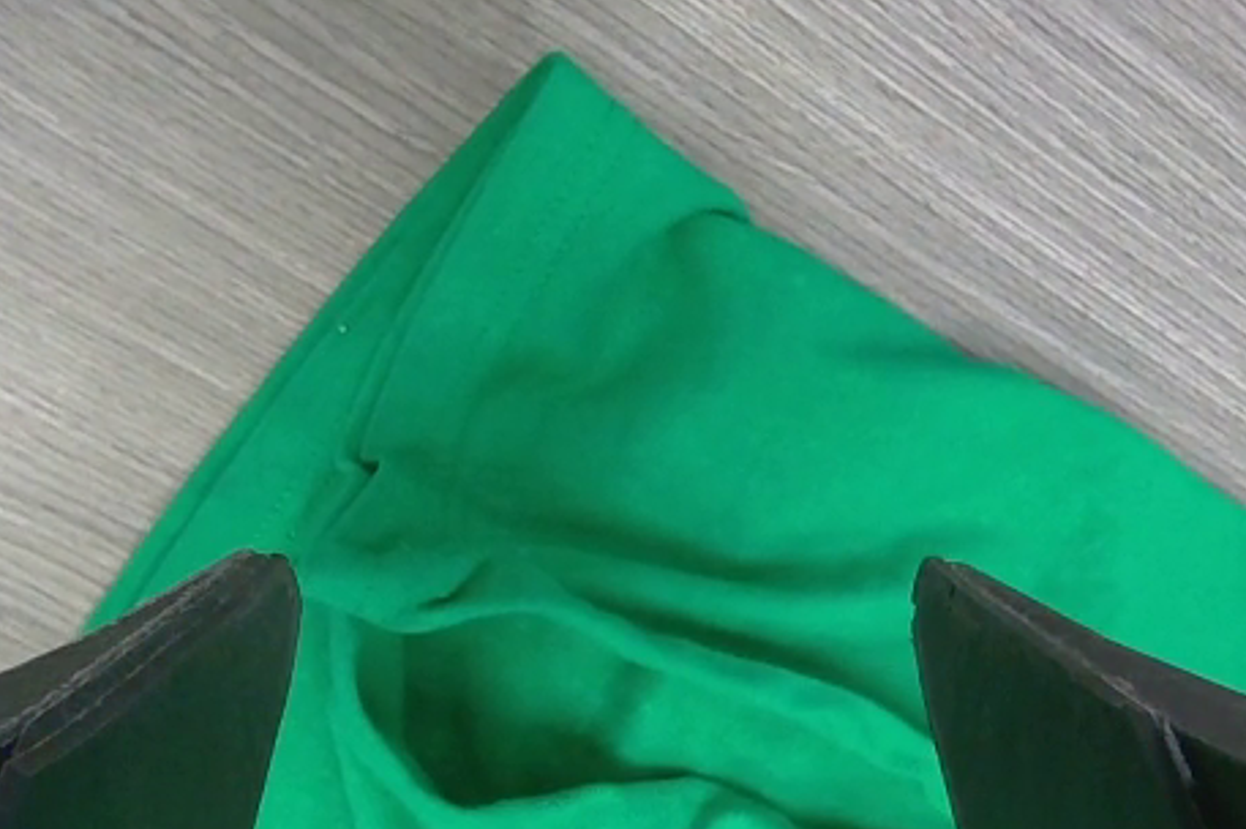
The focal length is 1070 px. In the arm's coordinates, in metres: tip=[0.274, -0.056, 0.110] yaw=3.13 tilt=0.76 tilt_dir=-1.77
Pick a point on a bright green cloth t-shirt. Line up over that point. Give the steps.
Bright green cloth t-shirt: at (609, 475)
Spot straight below the gripper: (535, 484)
Offset right in the picture ≈ 0.017 m
Offset up in the picture ≈ 0.002 m
Picture right, in the arm's axes = (cos(yaw), sin(yaw)) = (cos(3.13), sin(3.13)) = (-1.000, 0.012)
Picture up, in the arm's axes = (-sin(yaw), cos(yaw)) = (-0.012, -1.000)
Move = offset right × picture right + offset up × picture up = 0.017 × (-1.000, 0.012) + 0.002 × (-0.012, -1.000) = (-0.017, -0.002) m
New position = tip + move = (0.274, -0.056) + (-0.017, -0.002) = (0.257, -0.058) m
Distance to move = √((-0.017)² + (-0.002)²) = 0.017 m
Lined up already (within 0.02 m)? 0.017 < 0.02, so yes
